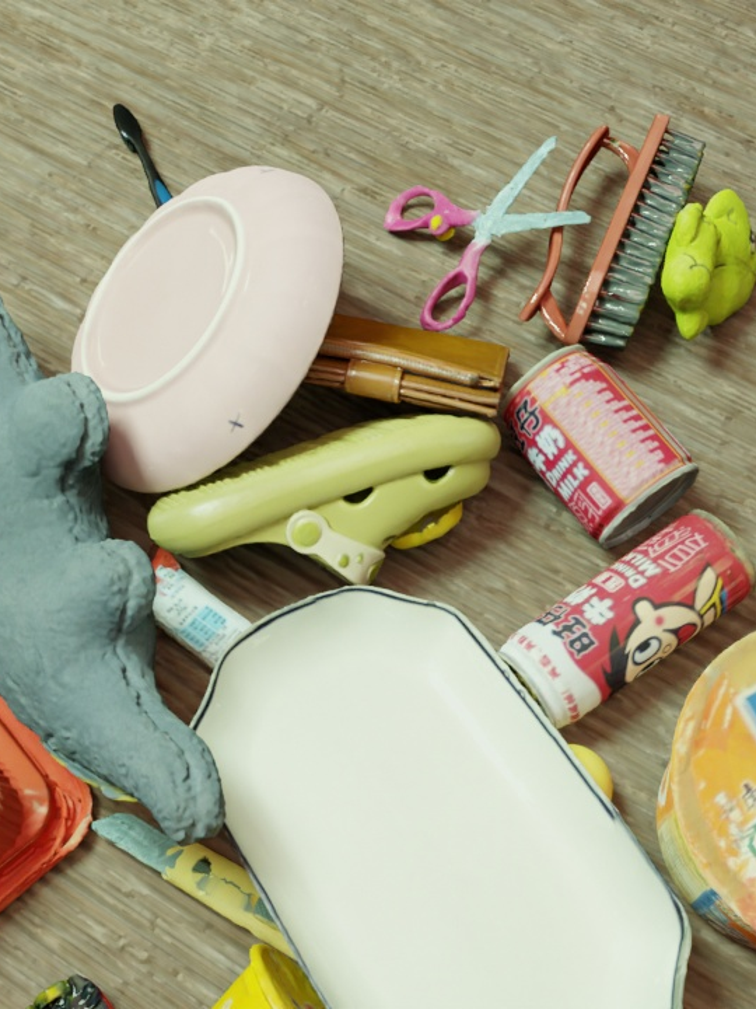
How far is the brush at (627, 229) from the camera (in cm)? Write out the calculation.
Edge pixels: (656, 114), (566, 345)
True span across the line of sight: about 14.3 cm
Span in pixels = sqrt((656 - 566)^2 + (345 - 114)^2) = 248 px
Focal length: about 1280 px
Depth = focal length * true span / span in pixels = 1280 * 14.3 / 248 = 73.8 cm
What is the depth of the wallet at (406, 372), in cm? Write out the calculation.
Edge pixels: (320, 347), (504, 382)
True span across the line of sight: about 10.1 cm
Span in pixels = sqrt((504 - 320)^2 + (382 - 347)^2) = 187 px
Depth = focal length * true span / span in pixels = 1280 * 10.1 / 187 = 69.1 cm
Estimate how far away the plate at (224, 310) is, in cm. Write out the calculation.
Edge pixels: (317, 183), (112, 481)
True span across the line of sight: about 19.1 cm
Span in pixels = sqrt((317 - 112)^2 + (481 - 183)^2) = 362 px
Depth = focal length * true span / span in pixels = 1280 * 19.1 / 362 = 67.5 cm
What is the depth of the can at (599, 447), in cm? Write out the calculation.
Edge pixels: (529, 370), (660, 516)
True span across the line of sight: about 10.5 cm
Span in pixels = sqrt((660 - 529)^2 + (516 - 370)^2) = 196 px
Depth = focal length * true span / span in pixels = 1280 * 10.5 / 196 = 68.6 cm
